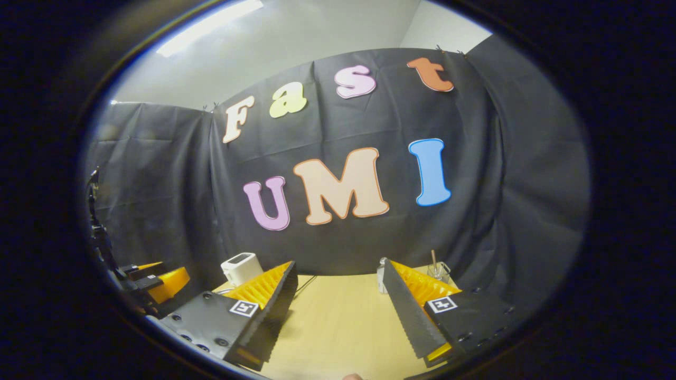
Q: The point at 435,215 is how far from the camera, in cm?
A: approx. 63 centimeters
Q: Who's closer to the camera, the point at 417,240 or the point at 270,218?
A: the point at 417,240
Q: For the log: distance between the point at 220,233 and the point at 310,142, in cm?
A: approx. 93 centimeters
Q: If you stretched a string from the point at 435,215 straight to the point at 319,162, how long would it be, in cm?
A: approx. 56 centimeters
